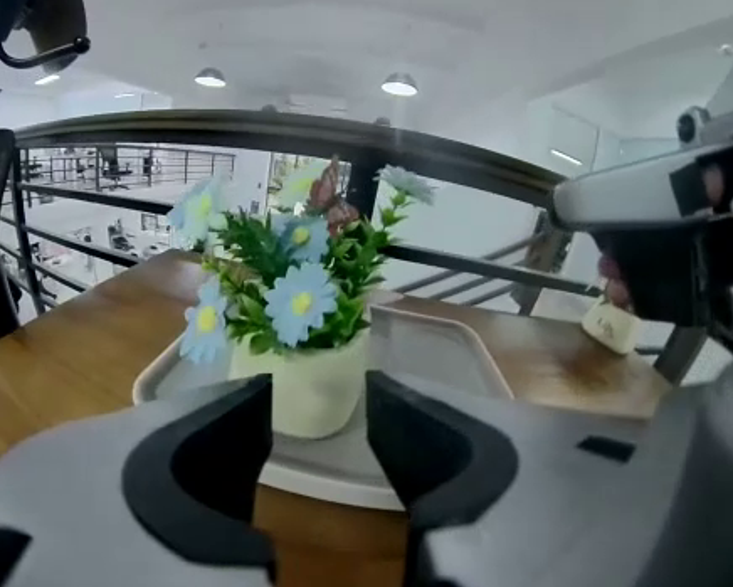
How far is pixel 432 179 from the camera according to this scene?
1.516ft

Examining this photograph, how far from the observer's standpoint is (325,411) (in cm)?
16.8

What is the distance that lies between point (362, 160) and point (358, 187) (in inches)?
2.05

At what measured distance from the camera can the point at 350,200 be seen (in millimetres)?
470

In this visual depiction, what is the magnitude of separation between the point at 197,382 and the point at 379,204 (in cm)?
43.0

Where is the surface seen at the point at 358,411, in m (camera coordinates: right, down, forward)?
(-0.004, 0.095, 0.201)

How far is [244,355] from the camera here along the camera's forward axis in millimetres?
148

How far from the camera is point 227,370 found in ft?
0.62

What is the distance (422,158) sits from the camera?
433 mm

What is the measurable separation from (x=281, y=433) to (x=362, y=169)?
1.438 feet

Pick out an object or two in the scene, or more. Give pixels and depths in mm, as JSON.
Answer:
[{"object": "pot", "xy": [318, 391], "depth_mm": 159}]

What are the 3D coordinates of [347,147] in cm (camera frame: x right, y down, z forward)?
(-2.8, -26.6, 41.4)

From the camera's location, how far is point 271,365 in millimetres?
145

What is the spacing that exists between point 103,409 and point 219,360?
4.10 inches

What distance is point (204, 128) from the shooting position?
374 millimetres

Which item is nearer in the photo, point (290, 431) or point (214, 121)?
point (290, 431)
